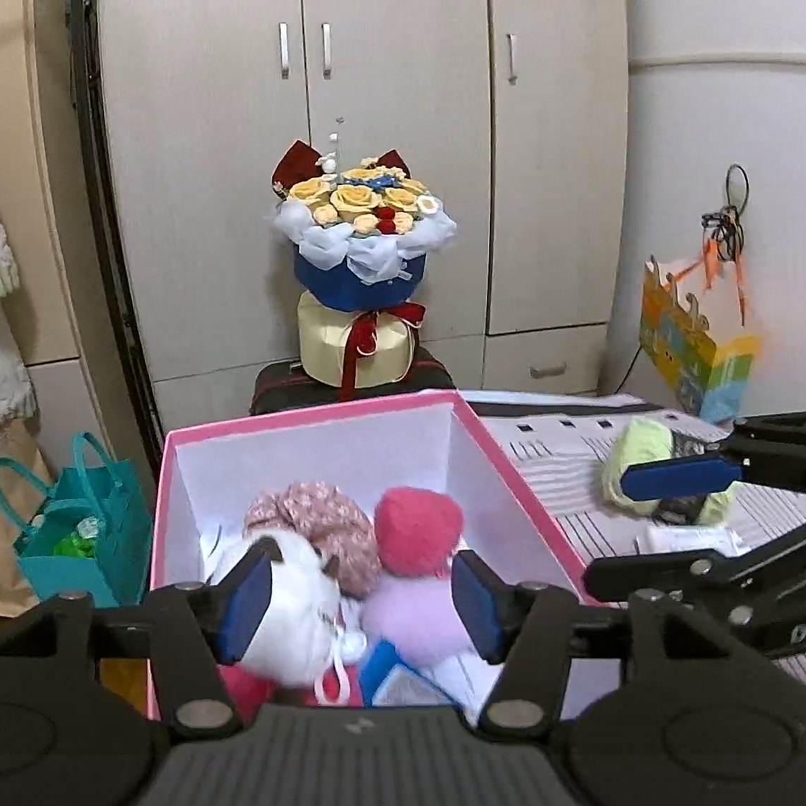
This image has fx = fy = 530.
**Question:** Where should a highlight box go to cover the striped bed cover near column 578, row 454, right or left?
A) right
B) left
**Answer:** A

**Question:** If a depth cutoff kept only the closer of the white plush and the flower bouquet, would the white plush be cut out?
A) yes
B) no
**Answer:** B

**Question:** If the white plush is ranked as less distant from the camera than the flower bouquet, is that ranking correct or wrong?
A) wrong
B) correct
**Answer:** B

